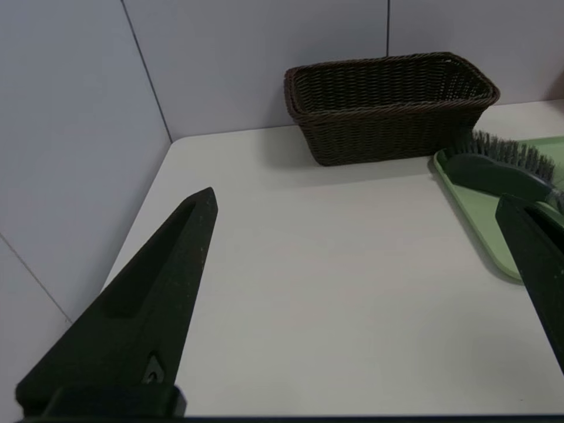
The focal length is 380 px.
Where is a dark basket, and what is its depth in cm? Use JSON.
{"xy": [378, 109], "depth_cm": 49.4}
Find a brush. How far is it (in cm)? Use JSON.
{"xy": [493, 165], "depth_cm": 47.2}
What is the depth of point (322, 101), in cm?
66.4
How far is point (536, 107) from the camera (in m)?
0.700
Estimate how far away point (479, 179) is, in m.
0.492
